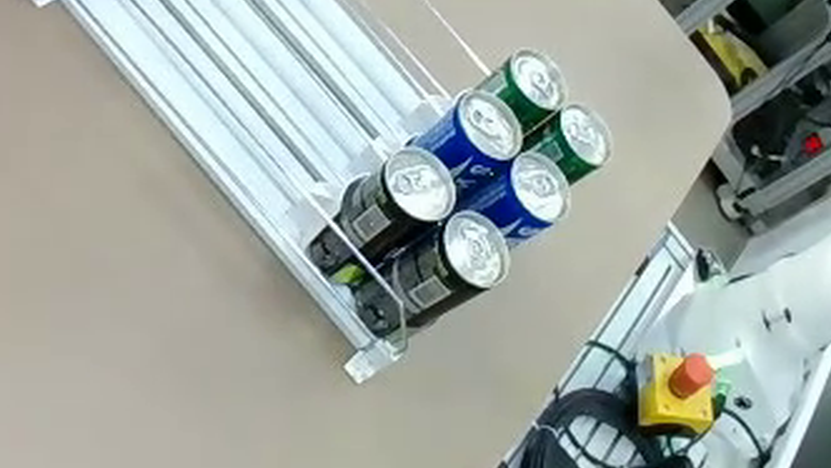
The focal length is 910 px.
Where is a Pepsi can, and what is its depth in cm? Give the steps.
Position in the image: (476, 136)
Edges: (447, 113), (505, 171)
Span in pixels = √((505 − 447)² + (171 − 113)²) = 82 px
True span ≈ 5.7 cm
Distance = focal length × true span ÷ span in pixels = 910 × 5.7 ÷ 82 = 63.3 cm
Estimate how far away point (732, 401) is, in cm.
96.5
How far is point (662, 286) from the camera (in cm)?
106.0
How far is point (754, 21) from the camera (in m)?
2.52
